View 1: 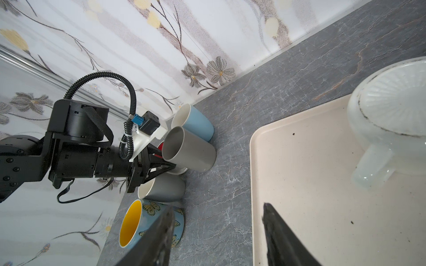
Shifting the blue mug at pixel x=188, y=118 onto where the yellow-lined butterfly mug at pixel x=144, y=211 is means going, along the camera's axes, 7.8cm to the left, 18.5cm down and 7.2cm back.
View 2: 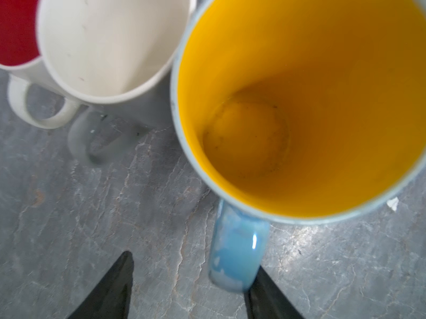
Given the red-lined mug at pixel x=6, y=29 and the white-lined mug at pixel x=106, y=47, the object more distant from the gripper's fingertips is the red-lined mug.
